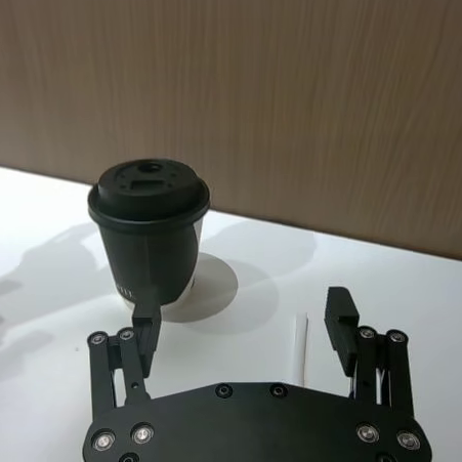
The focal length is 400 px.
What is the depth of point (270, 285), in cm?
37.4
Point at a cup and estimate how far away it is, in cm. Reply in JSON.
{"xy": [149, 205], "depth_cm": 27.0}
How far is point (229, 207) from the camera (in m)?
0.46
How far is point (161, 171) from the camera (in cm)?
29.8
